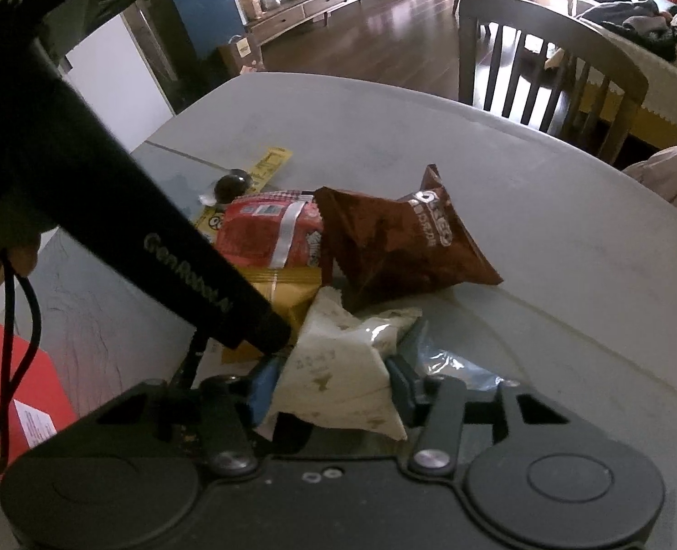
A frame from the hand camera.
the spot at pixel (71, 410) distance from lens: 204 millimetres.
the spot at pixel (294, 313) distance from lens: 172 millimetres.
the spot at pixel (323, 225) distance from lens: 211 millimetres.
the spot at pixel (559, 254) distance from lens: 208 millimetres.
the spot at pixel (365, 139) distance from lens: 299 millimetres.
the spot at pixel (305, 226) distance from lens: 217 millimetres.
